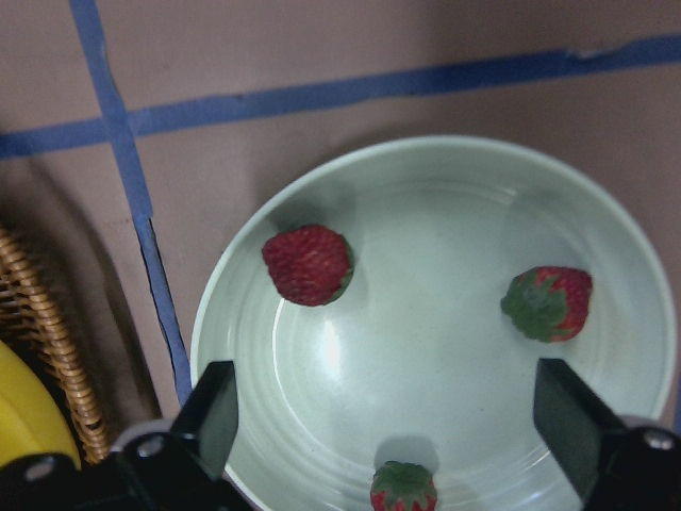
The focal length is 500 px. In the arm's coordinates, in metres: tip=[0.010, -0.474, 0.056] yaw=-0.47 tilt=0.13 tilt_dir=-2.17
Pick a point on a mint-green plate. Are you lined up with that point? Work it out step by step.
Mint-green plate: at (412, 369)
Going straight down, the gripper lands at: (380, 297)
Offset right in the image ≈ 0.015 m
Offset up in the image ≈ -0.036 m
Image right, in the arm's axes = (cos(yaw), sin(yaw)) = (cos(-0.47), sin(-0.47)) = (0.892, -0.453)
Image up, in the arm's axes = (-sin(yaw), cos(yaw)) = (0.453, 0.892)
Move = offset right · image right + offset up · image up = 0.015 · (0.892, -0.453) + (-0.036) · (0.453, 0.892) = (-0.003, -0.039) m
Target = tip + move = (0.010, -0.474) + (-0.003, -0.039) = (0.007, -0.513) m
Length of the move = √((-0.003)² + (-0.039)²) = 0.039 m
Lined up (within 0.02 m)? 0.039 ≥ 0.02, so no
